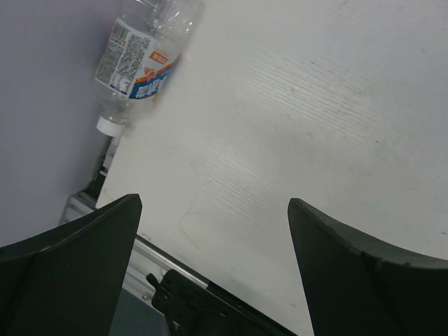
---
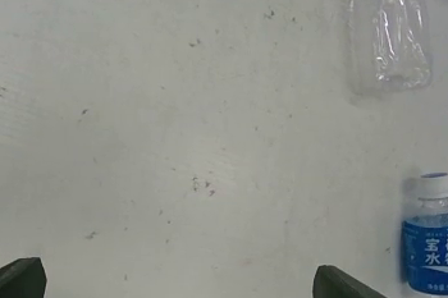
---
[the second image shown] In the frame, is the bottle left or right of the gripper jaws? right
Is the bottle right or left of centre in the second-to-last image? left
